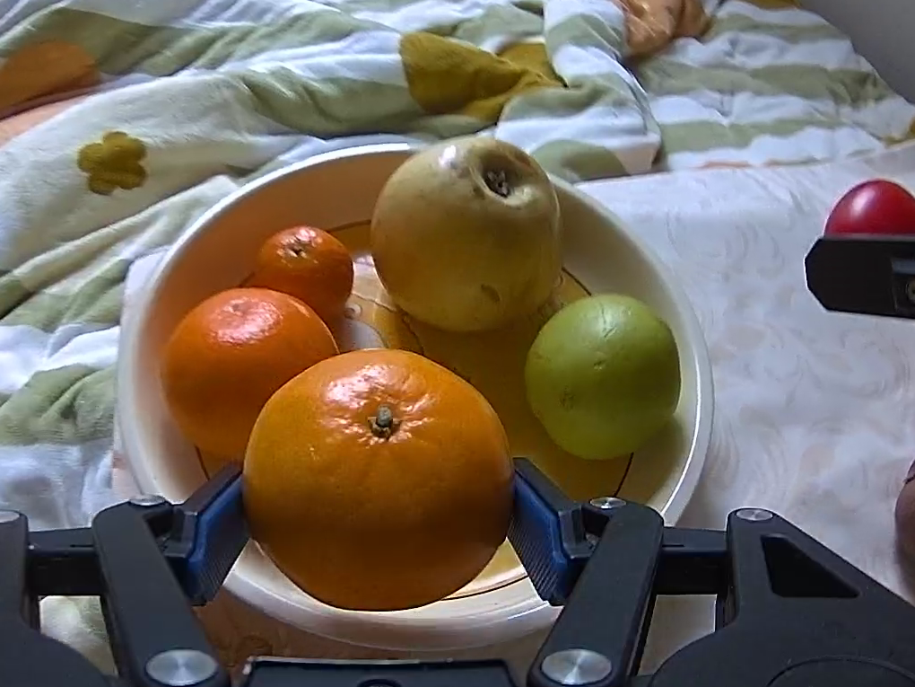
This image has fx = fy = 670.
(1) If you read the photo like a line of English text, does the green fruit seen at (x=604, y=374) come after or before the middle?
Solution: After
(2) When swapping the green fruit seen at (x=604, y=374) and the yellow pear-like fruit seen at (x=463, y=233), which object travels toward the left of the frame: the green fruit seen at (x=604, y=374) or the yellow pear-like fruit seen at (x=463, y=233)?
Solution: The green fruit
